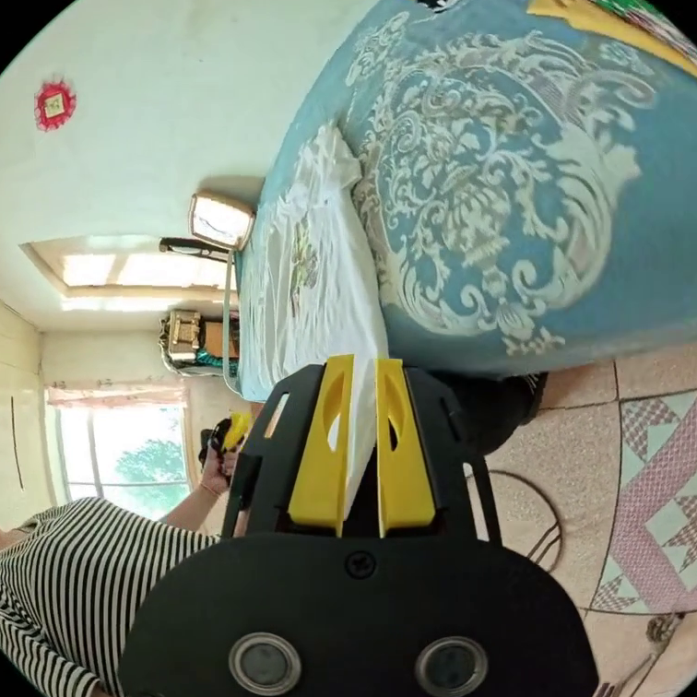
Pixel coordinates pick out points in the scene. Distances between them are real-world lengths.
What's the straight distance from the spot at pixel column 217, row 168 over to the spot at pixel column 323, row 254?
106.9 centimetres

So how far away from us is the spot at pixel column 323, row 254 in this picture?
48.2 centimetres

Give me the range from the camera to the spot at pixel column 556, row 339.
17.9 centimetres

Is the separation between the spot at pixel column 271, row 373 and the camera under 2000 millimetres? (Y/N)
Y

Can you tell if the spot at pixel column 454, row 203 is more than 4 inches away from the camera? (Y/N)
Y

